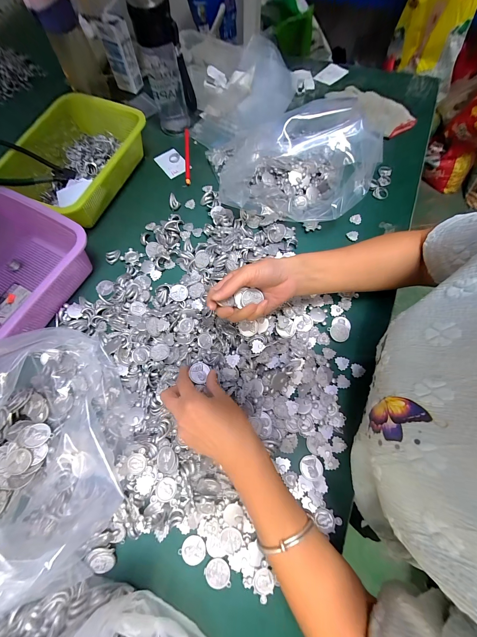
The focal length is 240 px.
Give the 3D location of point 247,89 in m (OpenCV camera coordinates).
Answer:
(0.019, -0.522, 0.579)

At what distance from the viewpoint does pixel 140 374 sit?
35.8 centimetres

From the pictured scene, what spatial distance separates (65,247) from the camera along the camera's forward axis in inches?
17.71

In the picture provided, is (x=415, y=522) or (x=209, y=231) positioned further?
(x=209, y=231)

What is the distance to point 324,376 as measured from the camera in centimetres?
34.6

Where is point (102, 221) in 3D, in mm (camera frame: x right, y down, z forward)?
(-267, -187, 476)

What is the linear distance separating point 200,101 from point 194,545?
0.820 meters

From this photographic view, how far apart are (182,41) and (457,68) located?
1.259 meters

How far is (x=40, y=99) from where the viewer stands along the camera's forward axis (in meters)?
0.688

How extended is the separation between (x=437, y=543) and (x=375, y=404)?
98mm

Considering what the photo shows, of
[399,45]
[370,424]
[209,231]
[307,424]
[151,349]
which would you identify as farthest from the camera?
[399,45]

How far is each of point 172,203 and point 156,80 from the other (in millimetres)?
291

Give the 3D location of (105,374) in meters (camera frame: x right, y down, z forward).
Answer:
(-0.192, 0.082, 0.338)

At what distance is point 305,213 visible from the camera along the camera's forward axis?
16.93 inches

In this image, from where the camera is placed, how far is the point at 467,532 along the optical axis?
136 mm

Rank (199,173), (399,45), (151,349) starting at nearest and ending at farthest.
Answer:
(151,349), (199,173), (399,45)

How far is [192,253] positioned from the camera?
0.440 metres

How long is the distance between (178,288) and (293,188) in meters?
0.280

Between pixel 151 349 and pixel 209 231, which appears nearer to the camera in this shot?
pixel 151 349

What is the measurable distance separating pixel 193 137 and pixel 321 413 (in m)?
0.631

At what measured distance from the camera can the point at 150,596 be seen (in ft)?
0.726

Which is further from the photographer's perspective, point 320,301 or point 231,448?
point 320,301

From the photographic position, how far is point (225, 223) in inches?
17.64
